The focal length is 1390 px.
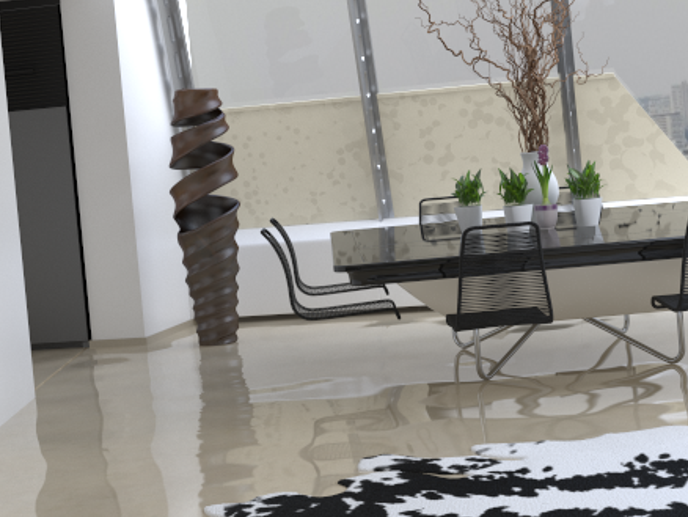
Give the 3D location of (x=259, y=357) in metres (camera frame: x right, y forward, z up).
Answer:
(-0.55, 9.13, -0.64)

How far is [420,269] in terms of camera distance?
651cm

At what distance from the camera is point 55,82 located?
10.3 metres

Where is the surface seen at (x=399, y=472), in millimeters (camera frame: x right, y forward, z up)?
(220, 5502, -839)

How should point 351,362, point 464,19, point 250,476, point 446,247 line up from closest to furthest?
point 250,476, point 446,247, point 351,362, point 464,19

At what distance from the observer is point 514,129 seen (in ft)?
35.5

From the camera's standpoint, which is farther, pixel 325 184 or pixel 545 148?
pixel 325 184

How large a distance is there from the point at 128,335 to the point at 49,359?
2.09 ft

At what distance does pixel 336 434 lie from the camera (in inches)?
252

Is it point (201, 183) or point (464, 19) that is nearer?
point (201, 183)

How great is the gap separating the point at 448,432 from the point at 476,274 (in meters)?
0.78

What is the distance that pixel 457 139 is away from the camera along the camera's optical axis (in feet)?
35.9

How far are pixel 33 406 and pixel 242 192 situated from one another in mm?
3892

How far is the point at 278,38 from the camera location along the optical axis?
11.0m

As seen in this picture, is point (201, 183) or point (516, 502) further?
point (201, 183)

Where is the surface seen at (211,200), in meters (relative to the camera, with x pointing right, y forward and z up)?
(-0.97, 10.18, 0.43)

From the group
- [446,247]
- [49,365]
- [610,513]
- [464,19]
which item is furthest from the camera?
[464,19]

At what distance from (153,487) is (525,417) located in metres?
1.78

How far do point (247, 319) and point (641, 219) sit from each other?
4.31 metres

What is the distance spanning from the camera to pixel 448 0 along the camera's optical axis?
10.6 metres

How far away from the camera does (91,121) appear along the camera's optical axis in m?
10.3

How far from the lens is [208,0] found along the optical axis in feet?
36.1

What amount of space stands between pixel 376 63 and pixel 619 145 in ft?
6.57
